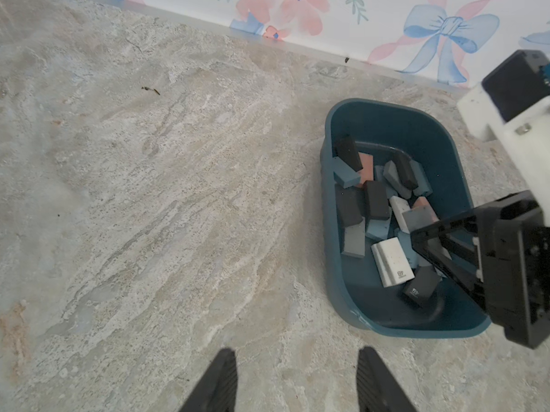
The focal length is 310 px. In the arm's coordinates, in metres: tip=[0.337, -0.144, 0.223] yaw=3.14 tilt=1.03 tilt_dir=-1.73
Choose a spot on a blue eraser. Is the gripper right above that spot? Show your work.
Blue eraser: pixel (346, 176)
Spot straight below the gripper: (240, 374)
Gap right in the image ≈ 0.102 m
Gap up in the image ≈ 0.184 m
Image right, in the arm's axes = (cos(yaw), sin(yaw)) = (cos(3.14), sin(3.14)) = (-1.000, 0.002)
Image up, in the arm's axes = (-sin(yaw), cos(yaw)) = (-0.002, -1.000)
Move = gap right * image right + gap up * image up = 0.102 * (-1.000, 0.002) + 0.184 * (-0.002, -1.000) = (-0.102, -0.184) m
Target = tip + move = (0.337, -0.144) + (-0.102, -0.184) = (0.235, -0.328) m
Length of the move = sqrt((-0.102)^2 + (-0.184)^2) = 0.210 m
Lined up (within 0.02 m)? 0.210 >= 0.02, so no
